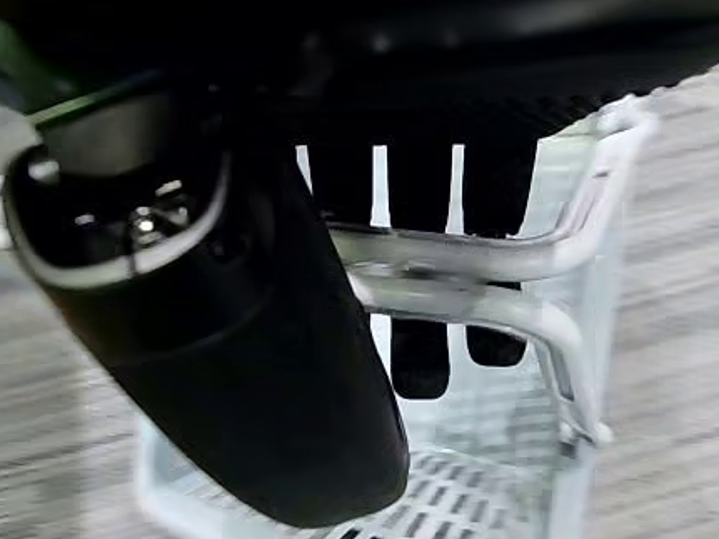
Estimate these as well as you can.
> Depth estimate for pixel (25,317), please. [metres] Reply in plain English.
Relative to the camera, pixel (25,317) sits at a depth of 0.802 m.
> Estimate the camera's range to pixel (521,314). [metres] Reply in plain English.
The estimated depth of pixel (521,314) from the camera is 0.100 m.
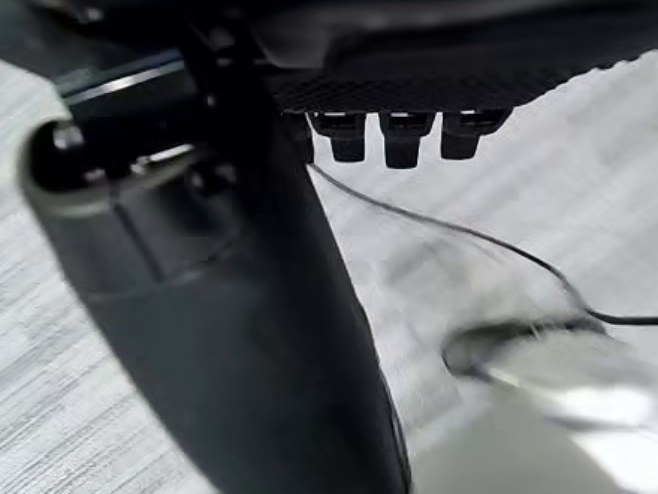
> Depth estimate for pixel (156,436), please. [metres] Reply in plain English.
Relative to the camera, pixel (156,436) sits at a depth of 0.694 m.
> Estimate the camera's range to pixel (613,238). [metres] Reply in plain English.
The estimated depth of pixel (613,238) from the camera is 0.569 m.
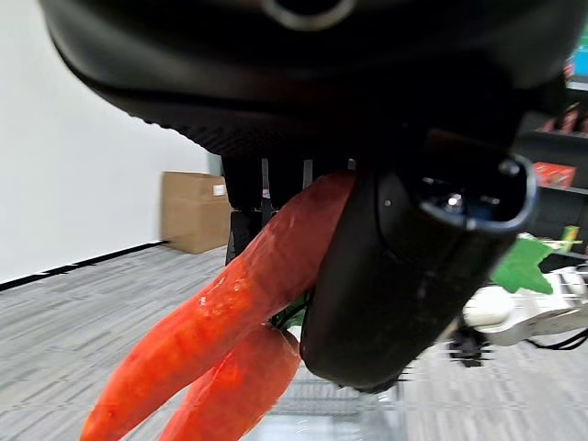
> Depth estimate for pixel (472,321), please. [metres] Reply in plain English.
Relative to the camera, pixel (472,321) sits at a depth of 0.317 m.
> Estimate the camera's range to pixel (211,313). [metres] Reply in plain English.
The estimated depth of pixel (211,313) from the camera is 0.084 m.
